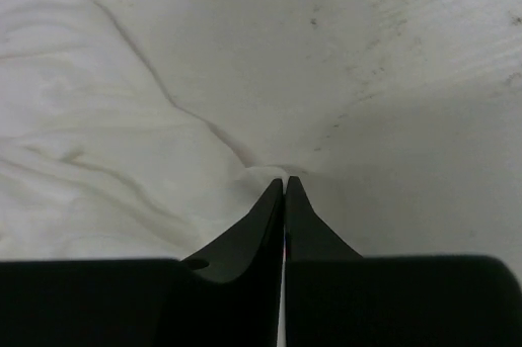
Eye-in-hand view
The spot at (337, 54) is 0.0 cm above the tabletop.
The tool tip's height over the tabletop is 1.6 cm.
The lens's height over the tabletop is 14.5 cm.
